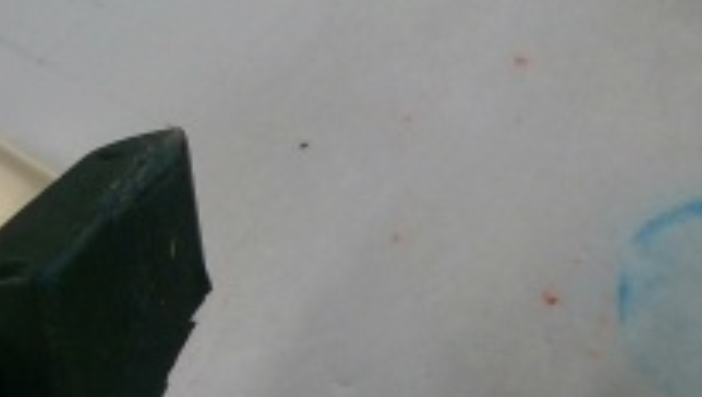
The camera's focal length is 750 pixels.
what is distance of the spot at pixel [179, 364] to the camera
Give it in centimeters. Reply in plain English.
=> Measured from the camera, the spot at pixel [179, 364] is 18 cm away.
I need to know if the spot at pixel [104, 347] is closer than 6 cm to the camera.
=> no
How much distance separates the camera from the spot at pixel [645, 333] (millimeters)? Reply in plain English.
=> Relative to the camera, the spot at pixel [645, 333] sits at a depth of 147 mm.
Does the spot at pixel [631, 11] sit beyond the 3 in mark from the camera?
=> yes
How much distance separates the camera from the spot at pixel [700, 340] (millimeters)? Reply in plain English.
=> The spot at pixel [700, 340] lies at roughly 142 mm from the camera.
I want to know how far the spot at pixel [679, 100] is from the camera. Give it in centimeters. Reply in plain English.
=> Looking through the camera, the spot at pixel [679, 100] is about 18 cm away.
